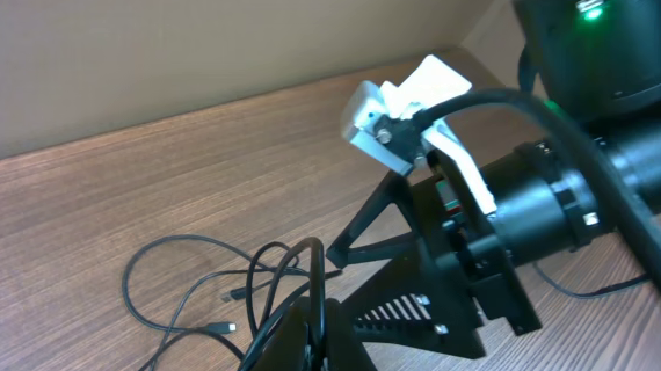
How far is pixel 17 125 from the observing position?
40.8 cm

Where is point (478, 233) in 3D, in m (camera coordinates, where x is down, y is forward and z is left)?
(0.021, 0.163, -0.063)

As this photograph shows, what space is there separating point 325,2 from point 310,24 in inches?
1.51

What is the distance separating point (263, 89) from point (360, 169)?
0.688ft

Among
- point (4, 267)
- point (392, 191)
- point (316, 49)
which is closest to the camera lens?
point (392, 191)

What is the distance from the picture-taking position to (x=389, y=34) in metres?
0.724

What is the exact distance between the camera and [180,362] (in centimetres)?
37.0

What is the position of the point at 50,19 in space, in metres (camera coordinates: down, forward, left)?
(-0.158, 0.345, 0.265)

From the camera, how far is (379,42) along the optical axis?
2.383 feet

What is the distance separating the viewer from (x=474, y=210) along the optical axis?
17.0 cm

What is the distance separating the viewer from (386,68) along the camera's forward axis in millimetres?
786

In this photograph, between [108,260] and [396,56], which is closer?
[108,260]

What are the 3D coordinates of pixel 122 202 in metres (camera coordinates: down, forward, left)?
(0.020, 0.439, 0.248)

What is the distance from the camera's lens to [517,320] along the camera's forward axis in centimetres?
17.4

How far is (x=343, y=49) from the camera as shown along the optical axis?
675mm

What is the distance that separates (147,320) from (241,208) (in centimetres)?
17.1

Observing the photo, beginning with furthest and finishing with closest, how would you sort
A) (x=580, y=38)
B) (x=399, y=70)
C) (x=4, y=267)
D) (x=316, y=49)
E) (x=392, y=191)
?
(x=399, y=70), (x=316, y=49), (x=4, y=267), (x=392, y=191), (x=580, y=38)

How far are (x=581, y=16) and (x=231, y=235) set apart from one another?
15.98 inches

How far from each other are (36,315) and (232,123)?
13.12 inches

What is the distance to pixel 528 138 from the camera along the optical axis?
32.13 inches

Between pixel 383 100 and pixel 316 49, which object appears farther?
pixel 316 49

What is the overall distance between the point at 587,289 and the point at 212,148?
631mm
